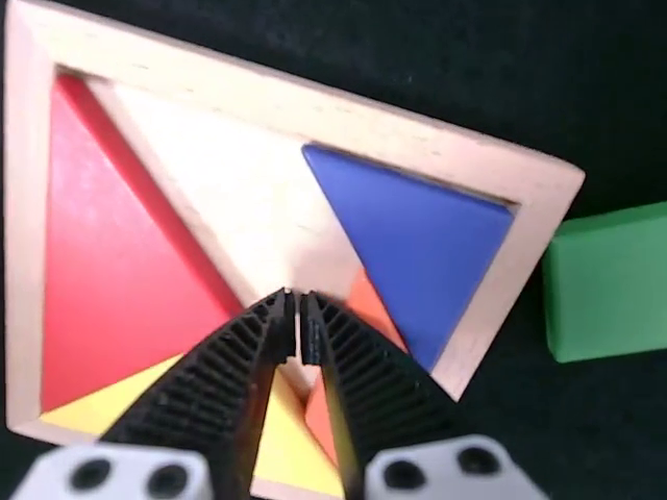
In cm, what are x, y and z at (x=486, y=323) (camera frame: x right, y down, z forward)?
(3.9, 2.0, 11.6)

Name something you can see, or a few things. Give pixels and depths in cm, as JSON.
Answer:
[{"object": "blue triangle", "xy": [417, 240], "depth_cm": 10.8}, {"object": "big red triangle", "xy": [116, 251], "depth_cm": 11.4}, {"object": "yellow triangle", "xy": [283, 439], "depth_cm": 13.6}, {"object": "square wooden tray", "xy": [314, 104], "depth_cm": 9.7}]

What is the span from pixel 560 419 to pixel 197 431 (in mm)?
105

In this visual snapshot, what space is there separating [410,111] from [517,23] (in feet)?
0.086

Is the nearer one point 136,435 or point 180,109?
point 136,435

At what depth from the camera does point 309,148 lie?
102 mm

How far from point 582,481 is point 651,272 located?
8.0 cm

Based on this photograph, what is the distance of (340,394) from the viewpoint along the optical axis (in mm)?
92

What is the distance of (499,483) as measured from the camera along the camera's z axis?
0.071 meters

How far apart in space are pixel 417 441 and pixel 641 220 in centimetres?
6.6

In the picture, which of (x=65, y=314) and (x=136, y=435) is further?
(x=65, y=314)

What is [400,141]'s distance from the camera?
99mm

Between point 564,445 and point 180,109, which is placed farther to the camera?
point 564,445

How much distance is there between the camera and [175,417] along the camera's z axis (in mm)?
87

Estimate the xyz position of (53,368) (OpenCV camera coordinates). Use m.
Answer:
(-0.075, 0.034, 0.131)

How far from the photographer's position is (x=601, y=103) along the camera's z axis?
0.326 feet

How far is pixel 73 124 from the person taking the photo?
103mm

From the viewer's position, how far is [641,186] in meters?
0.106
